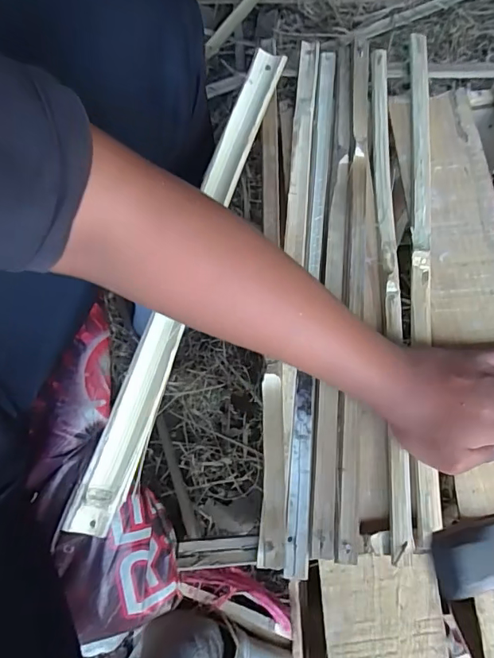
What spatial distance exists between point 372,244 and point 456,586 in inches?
12.10

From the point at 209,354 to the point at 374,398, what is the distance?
17.31 inches

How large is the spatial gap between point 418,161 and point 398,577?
1.271 feet

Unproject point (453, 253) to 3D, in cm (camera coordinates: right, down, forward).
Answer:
(20.6, -7.5, 42.7)

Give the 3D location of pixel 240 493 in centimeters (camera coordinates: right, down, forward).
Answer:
(-0.1, 25.4, 72.3)

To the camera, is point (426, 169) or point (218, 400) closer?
point (426, 169)

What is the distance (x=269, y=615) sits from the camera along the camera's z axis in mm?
653

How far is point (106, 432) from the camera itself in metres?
0.417

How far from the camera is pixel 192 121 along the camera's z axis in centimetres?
46.0

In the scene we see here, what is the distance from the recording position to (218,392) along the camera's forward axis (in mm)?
728

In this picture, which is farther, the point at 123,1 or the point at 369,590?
the point at 123,1

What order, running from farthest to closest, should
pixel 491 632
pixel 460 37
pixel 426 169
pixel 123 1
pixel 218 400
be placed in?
1. pixel 460 37
2. pixel 218 400
3. pixel 426 169
4. pixel 123 1
5. pixel 491 632

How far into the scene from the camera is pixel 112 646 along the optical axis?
711 mm

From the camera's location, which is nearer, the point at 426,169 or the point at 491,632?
the point at 491,632

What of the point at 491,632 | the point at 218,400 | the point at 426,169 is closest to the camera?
the point at 491,632

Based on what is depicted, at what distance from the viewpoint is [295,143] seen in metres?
0.466

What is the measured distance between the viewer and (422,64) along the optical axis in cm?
48.1

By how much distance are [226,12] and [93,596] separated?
106.2 centimetres

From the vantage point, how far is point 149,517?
1.746 ft

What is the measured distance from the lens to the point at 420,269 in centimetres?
41.7

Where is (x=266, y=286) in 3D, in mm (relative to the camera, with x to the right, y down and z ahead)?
(15, -27, 286)

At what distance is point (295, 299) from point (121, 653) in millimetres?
687

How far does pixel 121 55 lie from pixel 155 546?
1.622 ft
